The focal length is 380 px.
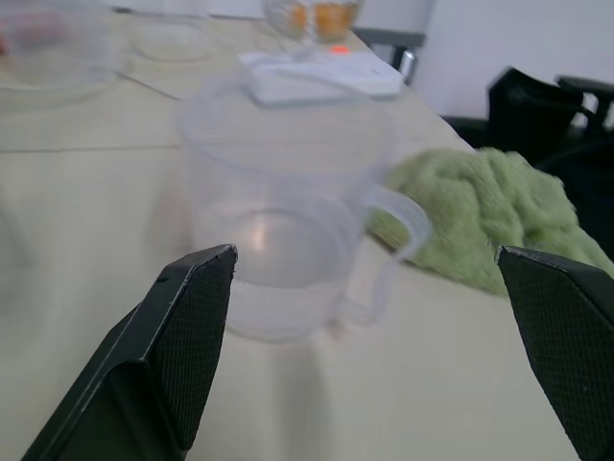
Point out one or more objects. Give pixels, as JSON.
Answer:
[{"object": "clear plastic cup", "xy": [287, 221]}]

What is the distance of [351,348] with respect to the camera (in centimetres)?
19.6

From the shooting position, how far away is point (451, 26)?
2.718 ft

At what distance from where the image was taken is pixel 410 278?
0.780 ft

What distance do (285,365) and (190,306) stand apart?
0.124m

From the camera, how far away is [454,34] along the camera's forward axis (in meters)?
0.838

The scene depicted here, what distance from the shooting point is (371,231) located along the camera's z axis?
254 millimetres

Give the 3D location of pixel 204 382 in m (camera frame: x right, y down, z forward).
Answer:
(-0.020, 0.031, 0.077)

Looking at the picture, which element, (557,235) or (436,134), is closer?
(557,235)

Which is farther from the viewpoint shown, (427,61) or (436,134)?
(427,61)

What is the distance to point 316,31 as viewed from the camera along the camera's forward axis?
1.883 ft

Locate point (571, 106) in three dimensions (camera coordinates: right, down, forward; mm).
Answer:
(581, -271, 800)

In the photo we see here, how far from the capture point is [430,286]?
0.774 feet

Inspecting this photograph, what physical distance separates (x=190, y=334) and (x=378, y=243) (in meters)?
0.198

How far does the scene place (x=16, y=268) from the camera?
7.72 inches

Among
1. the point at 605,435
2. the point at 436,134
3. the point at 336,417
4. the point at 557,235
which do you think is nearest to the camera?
the point at 605,435

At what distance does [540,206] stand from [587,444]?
21.2cm

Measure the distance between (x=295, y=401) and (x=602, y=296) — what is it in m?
0.135
